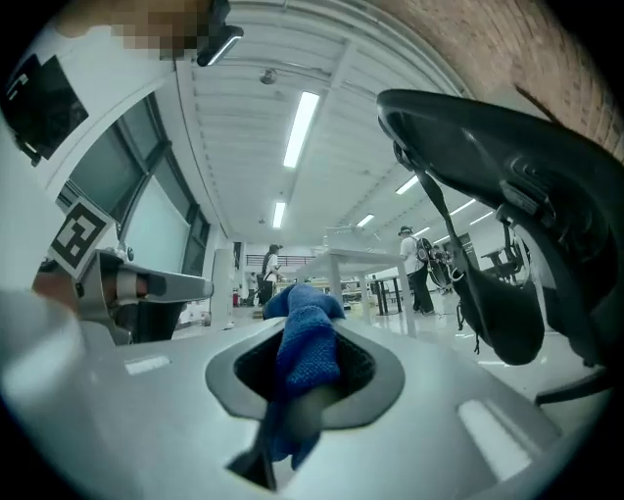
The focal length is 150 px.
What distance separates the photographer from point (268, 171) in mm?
2629

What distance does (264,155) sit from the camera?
2284 millimetres

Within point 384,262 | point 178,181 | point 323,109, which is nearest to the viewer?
point 384,262

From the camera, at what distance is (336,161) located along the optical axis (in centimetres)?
255.3

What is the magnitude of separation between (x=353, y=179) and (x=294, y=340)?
3.525 metres

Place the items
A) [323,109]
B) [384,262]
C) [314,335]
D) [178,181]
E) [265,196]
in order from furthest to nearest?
[265,196]
[178,181]
[323,109]
[384,262]
[314,335]

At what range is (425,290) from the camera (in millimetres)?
1930

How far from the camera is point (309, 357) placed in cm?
6.8

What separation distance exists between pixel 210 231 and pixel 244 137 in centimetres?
279.1

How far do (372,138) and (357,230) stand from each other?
2.124 meters

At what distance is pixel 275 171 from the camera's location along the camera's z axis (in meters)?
2.656

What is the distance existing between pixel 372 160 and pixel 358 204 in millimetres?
1502

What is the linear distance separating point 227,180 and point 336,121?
2383 millimetres

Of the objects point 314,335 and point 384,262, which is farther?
point 384,262

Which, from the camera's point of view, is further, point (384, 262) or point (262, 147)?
point (262, 147)

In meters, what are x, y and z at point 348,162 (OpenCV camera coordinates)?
(0.713, -1.709, 2.589)

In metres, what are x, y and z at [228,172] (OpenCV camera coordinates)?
(-1.643, -1.530, 2.479)

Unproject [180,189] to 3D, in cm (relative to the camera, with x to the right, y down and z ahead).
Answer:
(-257.8, -116.6, 220.1)

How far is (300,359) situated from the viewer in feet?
0.224

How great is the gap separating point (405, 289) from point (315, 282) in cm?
144.8

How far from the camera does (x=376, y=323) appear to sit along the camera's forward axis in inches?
83.25

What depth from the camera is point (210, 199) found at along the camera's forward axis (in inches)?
112.14

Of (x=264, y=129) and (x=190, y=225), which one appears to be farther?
(x=190, y=225)
